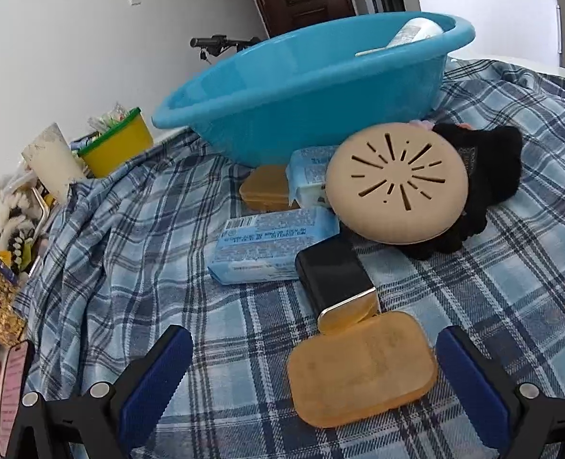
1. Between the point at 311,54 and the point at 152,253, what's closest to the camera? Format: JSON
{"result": "point at 152,253"}
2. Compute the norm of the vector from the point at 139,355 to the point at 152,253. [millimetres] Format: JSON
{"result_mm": 102}
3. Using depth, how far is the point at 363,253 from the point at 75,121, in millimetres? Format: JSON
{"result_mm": 934}
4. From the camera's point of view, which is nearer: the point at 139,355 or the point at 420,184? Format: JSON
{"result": "point at 420,184"}
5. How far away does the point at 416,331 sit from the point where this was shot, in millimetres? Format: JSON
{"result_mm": 109}
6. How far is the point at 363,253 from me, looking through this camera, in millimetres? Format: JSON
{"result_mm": 169}
